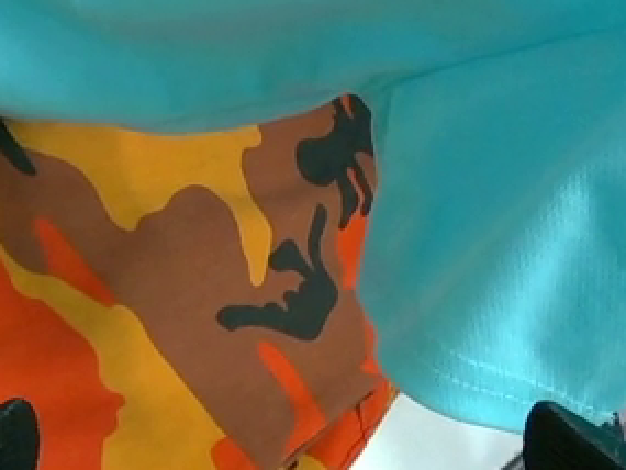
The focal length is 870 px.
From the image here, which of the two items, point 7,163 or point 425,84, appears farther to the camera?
point 7,163

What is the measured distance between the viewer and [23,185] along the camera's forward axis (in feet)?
1.13

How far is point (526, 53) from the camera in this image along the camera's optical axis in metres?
0.22

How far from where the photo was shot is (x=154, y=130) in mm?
318

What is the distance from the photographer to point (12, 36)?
0.969 feet

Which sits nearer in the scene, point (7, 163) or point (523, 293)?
point (523, 293)

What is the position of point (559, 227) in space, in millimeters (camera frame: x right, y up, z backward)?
(54, 1, -190)

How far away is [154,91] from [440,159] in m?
0.12

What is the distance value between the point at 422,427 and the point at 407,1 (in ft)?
1.19

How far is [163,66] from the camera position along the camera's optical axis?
28.9cm

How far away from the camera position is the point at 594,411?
0.691 ft

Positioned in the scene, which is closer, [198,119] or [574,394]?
[574,394]

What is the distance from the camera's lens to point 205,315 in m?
0.40

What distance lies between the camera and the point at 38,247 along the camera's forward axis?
34.3 centimetres

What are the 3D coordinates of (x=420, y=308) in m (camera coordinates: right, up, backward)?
(0.026, -0.018, -0.207)

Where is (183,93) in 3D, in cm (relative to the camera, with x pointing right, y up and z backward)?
(-4.4, 4.7, -29.4)

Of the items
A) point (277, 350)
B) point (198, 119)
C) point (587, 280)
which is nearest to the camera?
point (587, 280)

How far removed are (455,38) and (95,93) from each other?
0.13m

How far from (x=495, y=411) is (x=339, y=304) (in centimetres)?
25.2

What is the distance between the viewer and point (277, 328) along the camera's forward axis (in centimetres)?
43.0

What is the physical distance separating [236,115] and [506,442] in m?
0.39

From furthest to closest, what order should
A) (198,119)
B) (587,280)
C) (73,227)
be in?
1. (73,227)
2. (198,119)
3. (587,280)

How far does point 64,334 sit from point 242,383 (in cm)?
10.1
